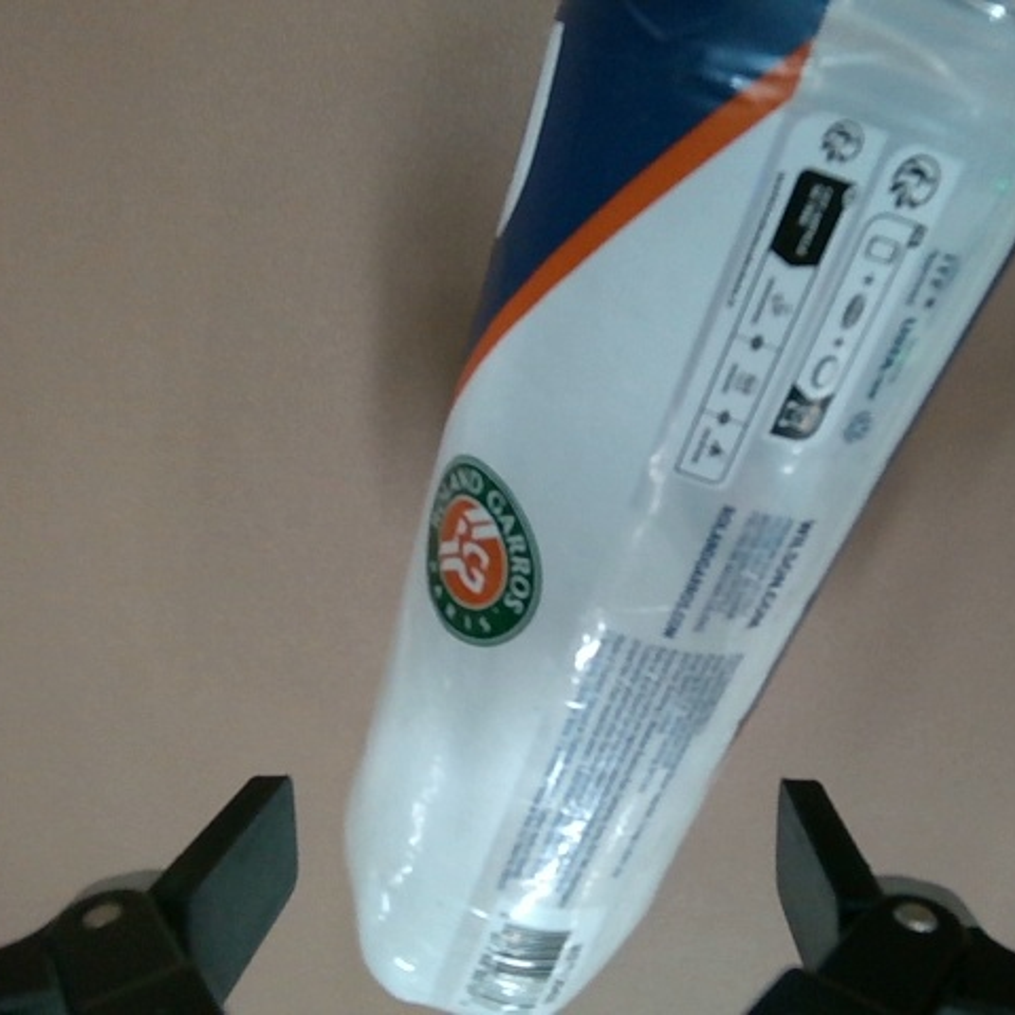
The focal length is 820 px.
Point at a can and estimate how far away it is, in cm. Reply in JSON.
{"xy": [772, 199], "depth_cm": 9.2}
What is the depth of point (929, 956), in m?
0.10
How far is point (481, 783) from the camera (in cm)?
14.1
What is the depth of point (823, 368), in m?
0.10
